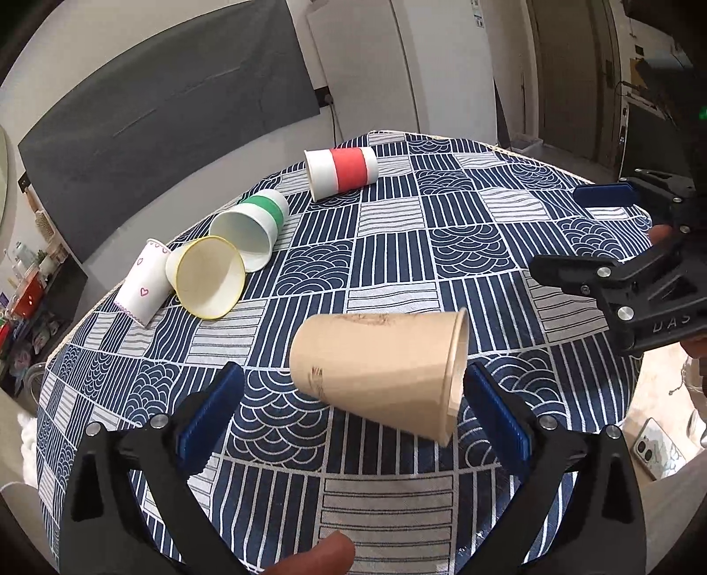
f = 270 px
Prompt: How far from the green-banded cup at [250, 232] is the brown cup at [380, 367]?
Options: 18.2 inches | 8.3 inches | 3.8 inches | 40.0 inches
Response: 8.3 inches

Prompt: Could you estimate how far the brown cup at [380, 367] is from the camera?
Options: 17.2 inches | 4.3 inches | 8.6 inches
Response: 4.3 inches

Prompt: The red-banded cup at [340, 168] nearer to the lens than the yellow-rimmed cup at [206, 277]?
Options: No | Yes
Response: No

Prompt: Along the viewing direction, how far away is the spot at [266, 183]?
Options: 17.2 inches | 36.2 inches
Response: 17.2 inches

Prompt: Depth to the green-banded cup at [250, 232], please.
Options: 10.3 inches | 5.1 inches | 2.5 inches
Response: 10.3 inches

